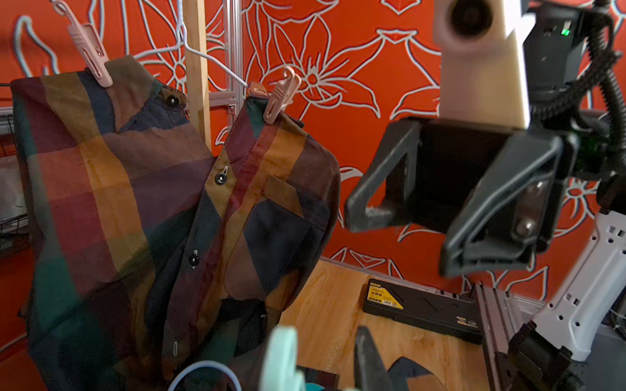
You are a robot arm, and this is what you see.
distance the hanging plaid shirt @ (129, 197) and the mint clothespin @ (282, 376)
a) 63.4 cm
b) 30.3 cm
b
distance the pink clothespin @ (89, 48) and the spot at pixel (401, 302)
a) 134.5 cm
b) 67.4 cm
b
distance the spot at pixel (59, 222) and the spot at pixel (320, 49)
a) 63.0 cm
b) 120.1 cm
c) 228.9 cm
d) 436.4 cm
a
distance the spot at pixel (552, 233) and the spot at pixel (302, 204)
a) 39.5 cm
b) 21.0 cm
b
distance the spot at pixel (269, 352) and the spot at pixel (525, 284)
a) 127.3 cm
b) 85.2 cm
b
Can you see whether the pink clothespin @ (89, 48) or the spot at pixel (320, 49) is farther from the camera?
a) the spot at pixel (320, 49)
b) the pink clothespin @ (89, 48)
a
